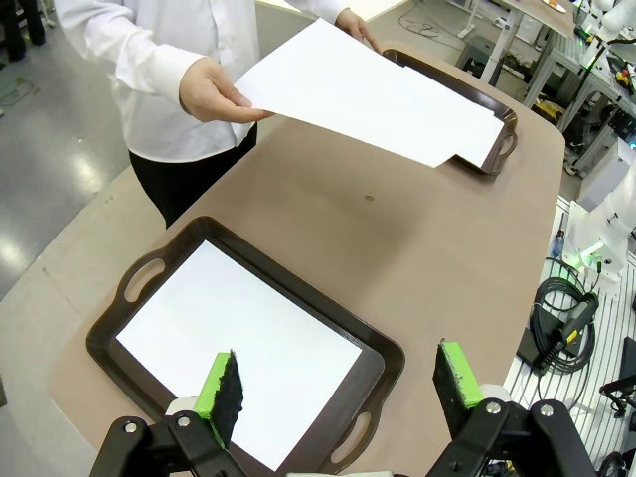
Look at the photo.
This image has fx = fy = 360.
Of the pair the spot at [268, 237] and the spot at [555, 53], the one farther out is the spot at [555, 53].
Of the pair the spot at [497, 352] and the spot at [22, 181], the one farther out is the spot at [22, 181].
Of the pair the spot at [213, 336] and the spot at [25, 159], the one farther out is the spot at [25, 159].
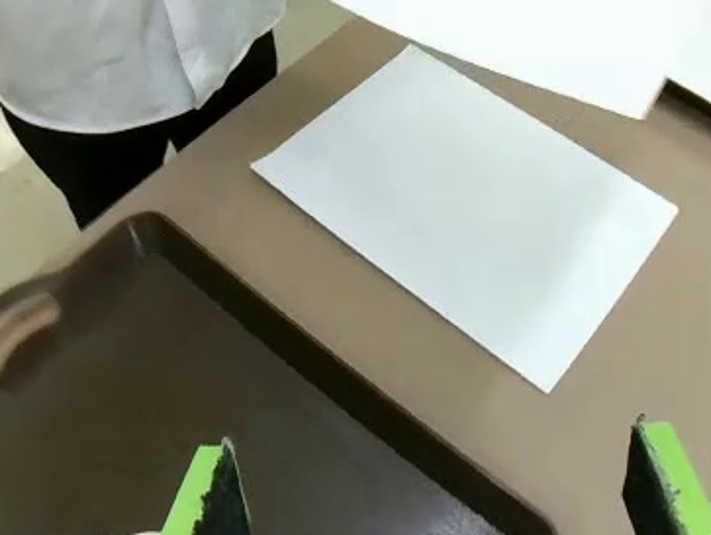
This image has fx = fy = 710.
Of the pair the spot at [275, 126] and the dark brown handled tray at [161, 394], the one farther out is the spot at [275, 126].
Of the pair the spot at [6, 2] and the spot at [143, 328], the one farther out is the spot at [6, 2].
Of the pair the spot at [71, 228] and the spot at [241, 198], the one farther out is the spot at [71, 228].
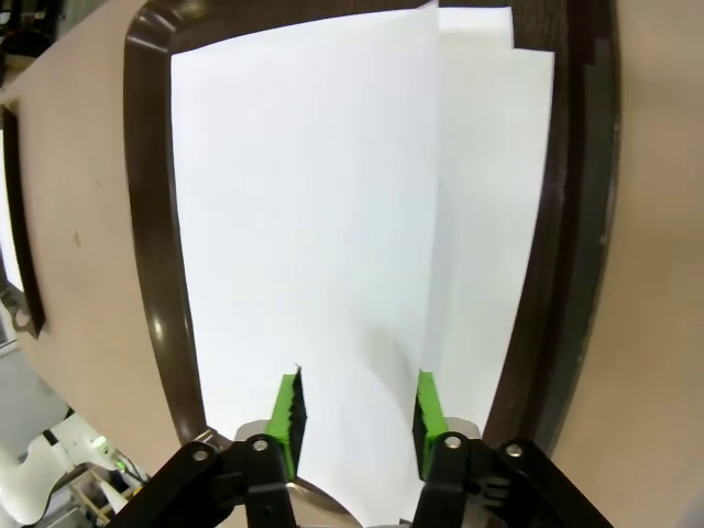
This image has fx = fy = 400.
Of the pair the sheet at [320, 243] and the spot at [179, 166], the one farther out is the spot at [179, 166].
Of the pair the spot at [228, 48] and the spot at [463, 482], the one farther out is the spot at [228, 48].
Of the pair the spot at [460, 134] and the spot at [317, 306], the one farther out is the spot at [317, 306].
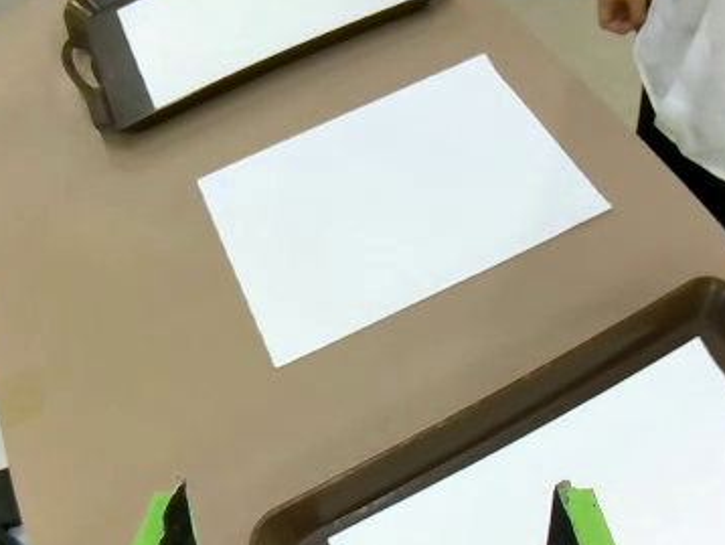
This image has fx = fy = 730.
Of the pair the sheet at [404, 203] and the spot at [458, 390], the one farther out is the sheet at [404, 203].
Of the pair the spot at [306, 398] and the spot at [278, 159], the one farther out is the spot at [278, 159].
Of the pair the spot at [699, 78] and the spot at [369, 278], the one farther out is the spot at [699, 78].
